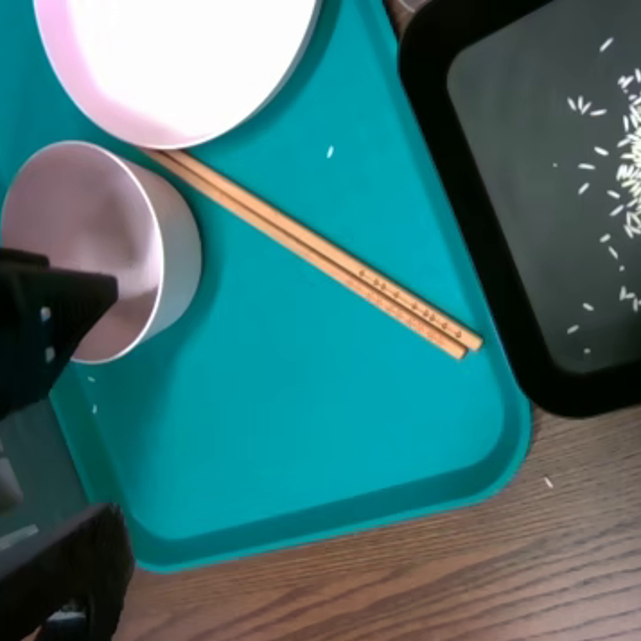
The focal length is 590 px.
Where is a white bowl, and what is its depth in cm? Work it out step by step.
Position in the image: (97, 214)
Opposite edges: (45, 147), (161, 331)
Span in pixels = sqrt((161 - 45)**2 + (331 - 147)**2) = 218 px
Physical span ~ 11.6 cm
Distance = focal length * physical span / span in pixels = 590 * 11.6 / 218 = 31.4 cm
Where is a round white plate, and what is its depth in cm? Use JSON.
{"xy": [169, 65], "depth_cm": 32.7}
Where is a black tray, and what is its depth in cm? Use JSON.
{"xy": [496, 65], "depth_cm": 27.1}
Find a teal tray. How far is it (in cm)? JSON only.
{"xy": [289, 428], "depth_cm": 34.1}
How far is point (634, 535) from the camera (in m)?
0.284
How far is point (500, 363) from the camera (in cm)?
29.1
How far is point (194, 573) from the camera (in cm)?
38.8
